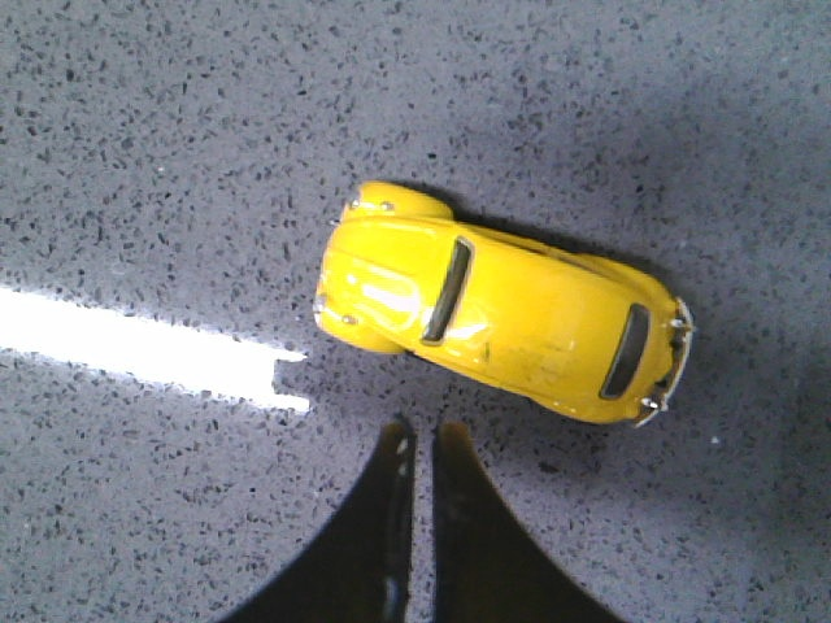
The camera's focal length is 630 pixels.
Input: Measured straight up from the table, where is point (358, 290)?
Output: 2.5 cm
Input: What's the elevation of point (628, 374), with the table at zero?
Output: 3.1 cm
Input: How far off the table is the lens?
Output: 20.3 cm
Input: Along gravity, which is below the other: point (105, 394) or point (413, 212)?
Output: Point (105, 394)
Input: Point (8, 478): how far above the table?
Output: 0.0 cm
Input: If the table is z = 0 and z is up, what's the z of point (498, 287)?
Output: 3.9 cm
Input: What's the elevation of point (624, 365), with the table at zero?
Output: 3.3 cm
